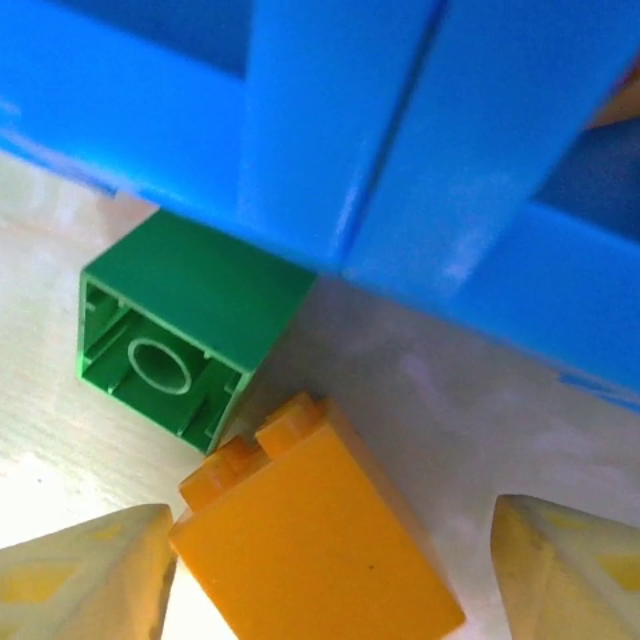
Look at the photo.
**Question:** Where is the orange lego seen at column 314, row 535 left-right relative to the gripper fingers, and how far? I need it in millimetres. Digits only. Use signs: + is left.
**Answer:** 3

